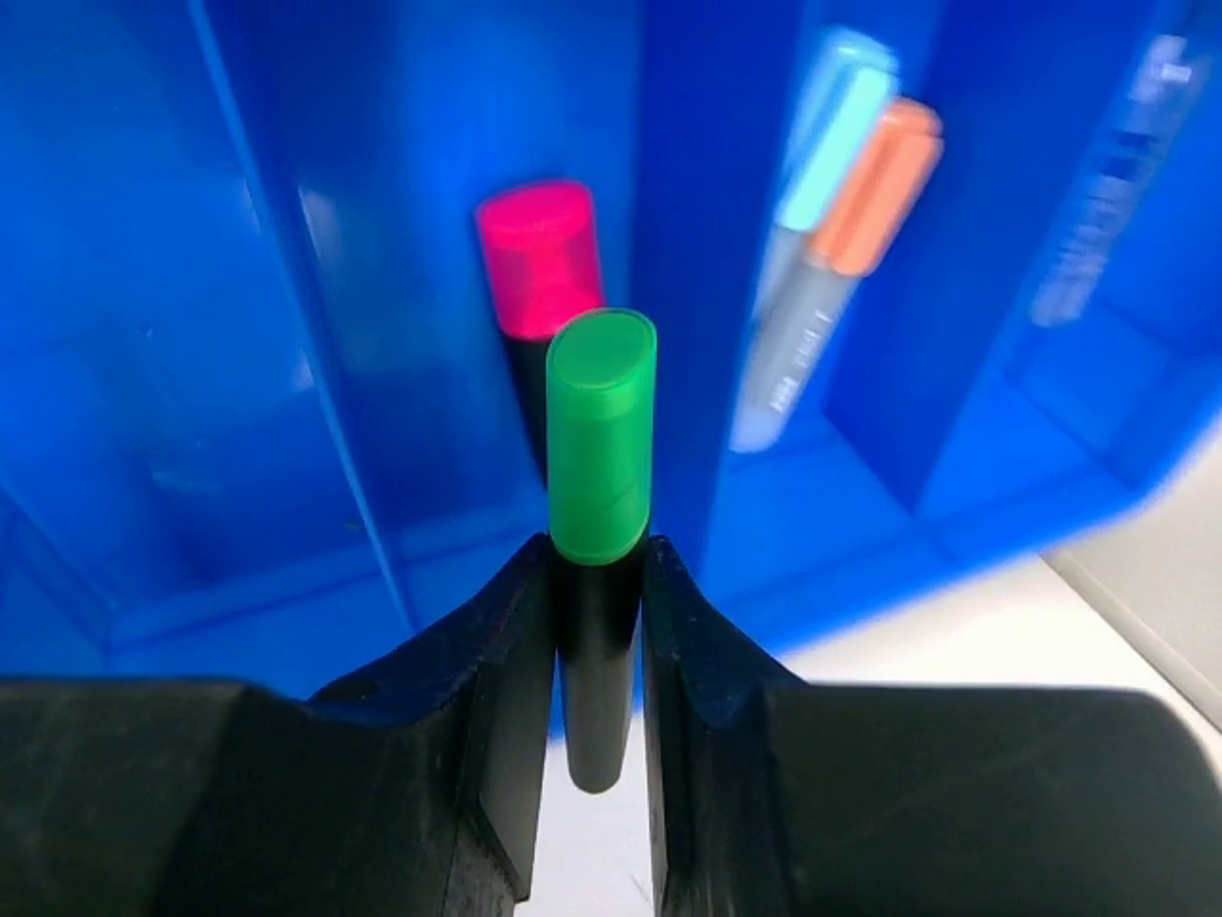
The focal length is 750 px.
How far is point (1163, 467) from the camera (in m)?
0.250
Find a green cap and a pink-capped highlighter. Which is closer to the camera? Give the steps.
Green cap: at (602, 430), depth ≈ 10.5 cm
Pink-capped highlighter: at (535, 258), depth ≈ 17.1 cm
Comparison: 10.5 < 17.1
Closer: green cap
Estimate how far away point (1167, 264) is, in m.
0.228
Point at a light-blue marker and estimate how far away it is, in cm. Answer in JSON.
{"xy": [835, 119], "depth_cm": 17.3}
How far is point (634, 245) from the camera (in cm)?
19.6
